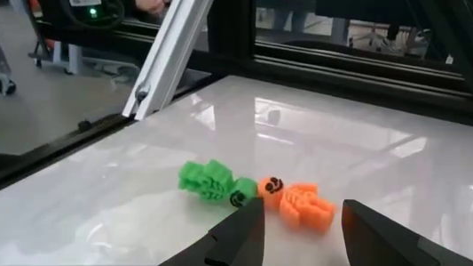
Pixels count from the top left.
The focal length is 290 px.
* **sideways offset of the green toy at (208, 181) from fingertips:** Left 4.0 centimeters.
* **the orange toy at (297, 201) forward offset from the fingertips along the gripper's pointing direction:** 1.0 centimeters.
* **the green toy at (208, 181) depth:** 12.4 centimeters.
